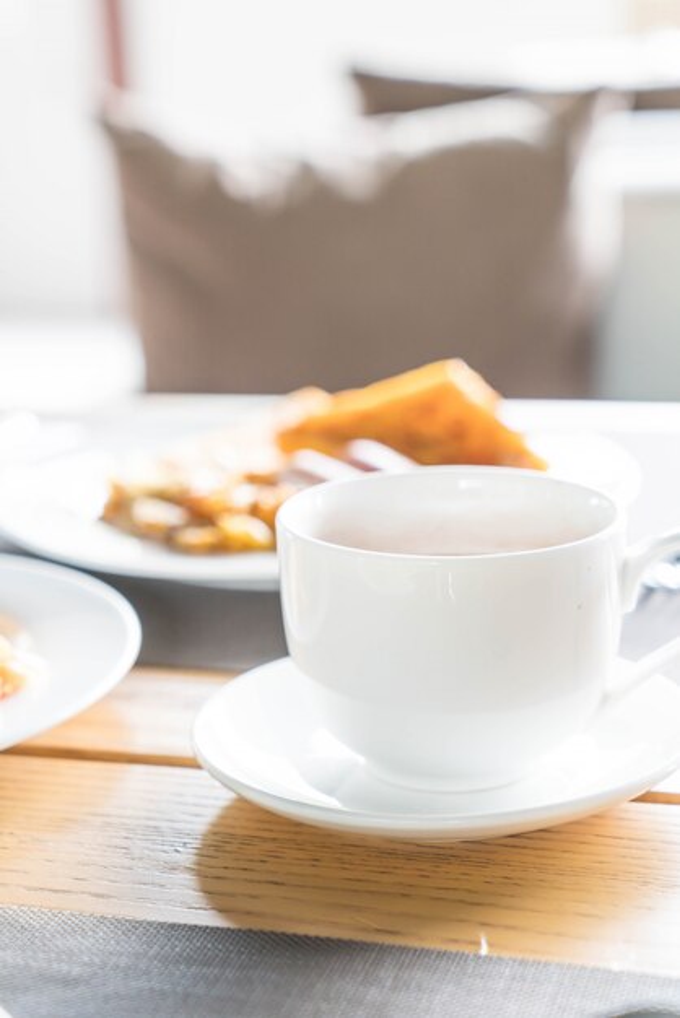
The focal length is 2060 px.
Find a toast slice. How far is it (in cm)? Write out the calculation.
Pixel: (414, 418)
Edge pixels: (290, 415), (521, 438)
Apparent span = √((521 − 290)² + (438 − 415)²) = 232 px
Actual span ≈ 9.9 cm
Distance = focal length × actual span / apparent span = 2060 × 9.9 / 232 = 87.9 cm
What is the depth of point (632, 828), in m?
0.594
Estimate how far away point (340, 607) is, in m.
0.596
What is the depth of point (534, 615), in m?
0.585
